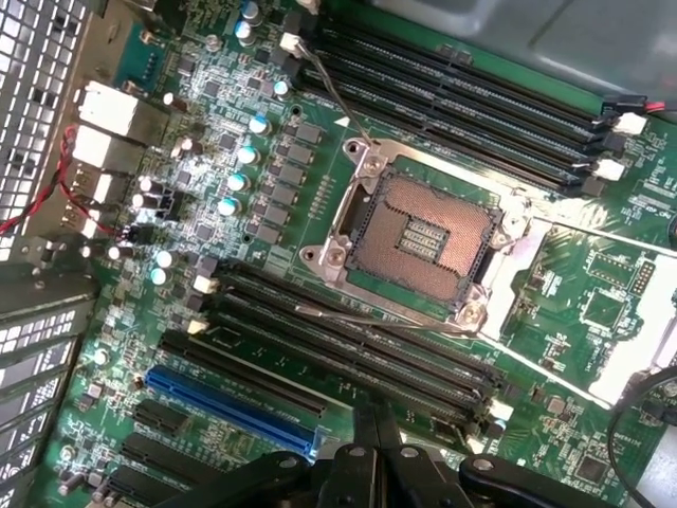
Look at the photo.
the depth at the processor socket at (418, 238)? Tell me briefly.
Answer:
Maybe 20.1 centimeters.
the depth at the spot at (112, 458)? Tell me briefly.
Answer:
Maybe 22.5 centimeters.
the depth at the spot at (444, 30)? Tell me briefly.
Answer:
Maybe 19.1 centimeters.
